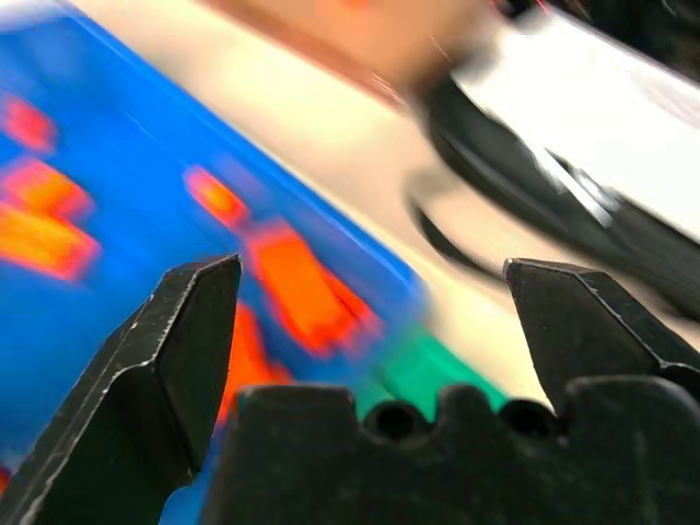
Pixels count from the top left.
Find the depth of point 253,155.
about 24.8 cm
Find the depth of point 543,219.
about 32.6 cm
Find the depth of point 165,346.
about 6.1 cm
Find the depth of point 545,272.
about 8.7 cm
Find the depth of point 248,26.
about 44.4 cm
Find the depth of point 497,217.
about 35.0 cm
